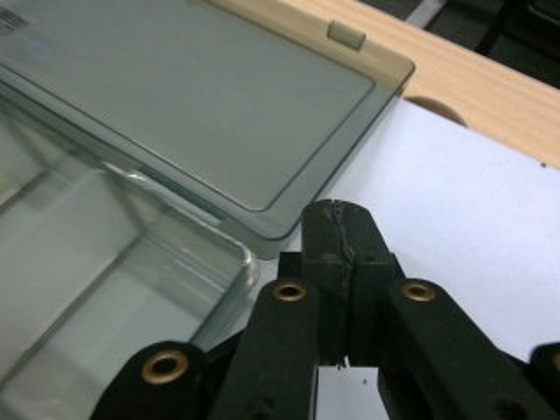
Given the point at <513, 294> and the point at <321, 97>, return the one closer to the camera. Use a full sentence.

The nearer to the camera, of the point at <513, 294> and the point at <321, 97>, is the point at <513, 294>.

Find the distance between the box lid at pixel <193, 97> and the camera. Use a full sentence.

From the viewpoint of this photo, the box lid at pixel <193, 97> is 17.4 centimetres away.

What's the depth to the point at <105, 272>? Use a full sentence.

The distance from the camera to the point at <105, 272> is 13.4 centimetres.

Tell me how far into the scene the point at <424, 149> sits, measured from the camera. Use a full sentence.

The estimated depth of the point at <424, 149> from the camera is 17.0 centimetres.

